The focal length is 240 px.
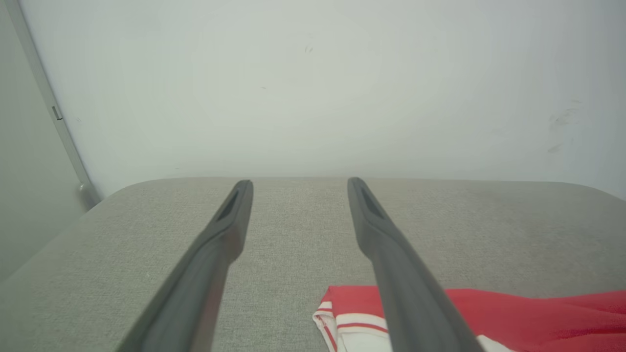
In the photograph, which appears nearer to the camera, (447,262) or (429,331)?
(429,331)

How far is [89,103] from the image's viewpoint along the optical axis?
0.608 metres

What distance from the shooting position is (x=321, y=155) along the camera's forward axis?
684 mm

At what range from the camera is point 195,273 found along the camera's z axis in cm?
6.2

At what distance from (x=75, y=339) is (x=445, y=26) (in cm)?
81.1

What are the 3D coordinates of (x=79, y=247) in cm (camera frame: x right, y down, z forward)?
(-32.5, 11.3, 31.9)

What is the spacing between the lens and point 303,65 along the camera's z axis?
580 millimetres

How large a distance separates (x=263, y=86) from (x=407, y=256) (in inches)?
23.55

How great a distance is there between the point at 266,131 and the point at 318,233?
0.386m

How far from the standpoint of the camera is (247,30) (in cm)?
54.4

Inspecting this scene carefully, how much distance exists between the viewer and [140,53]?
1.833ft

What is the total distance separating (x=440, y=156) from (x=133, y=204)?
0.755m

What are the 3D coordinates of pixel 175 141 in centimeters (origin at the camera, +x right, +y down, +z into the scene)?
(-37.7, -7.3, 66.1)

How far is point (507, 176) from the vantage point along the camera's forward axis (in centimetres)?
73.0

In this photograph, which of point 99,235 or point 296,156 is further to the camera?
point 296,156

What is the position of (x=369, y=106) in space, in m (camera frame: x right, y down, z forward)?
(0.152, -0.159, 0.628)

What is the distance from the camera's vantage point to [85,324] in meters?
0.223

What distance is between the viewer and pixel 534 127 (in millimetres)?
664

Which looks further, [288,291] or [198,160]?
[198,160]

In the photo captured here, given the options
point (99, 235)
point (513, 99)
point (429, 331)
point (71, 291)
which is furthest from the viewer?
point (513, 99)

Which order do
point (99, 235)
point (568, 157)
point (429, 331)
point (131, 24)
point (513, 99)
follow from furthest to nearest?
point (568, 157), point (513, 99), point (131, 24), point (99, 235), point (429, 331)

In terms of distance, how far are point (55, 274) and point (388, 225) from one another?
414 millimetres

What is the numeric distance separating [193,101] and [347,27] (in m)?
0.422
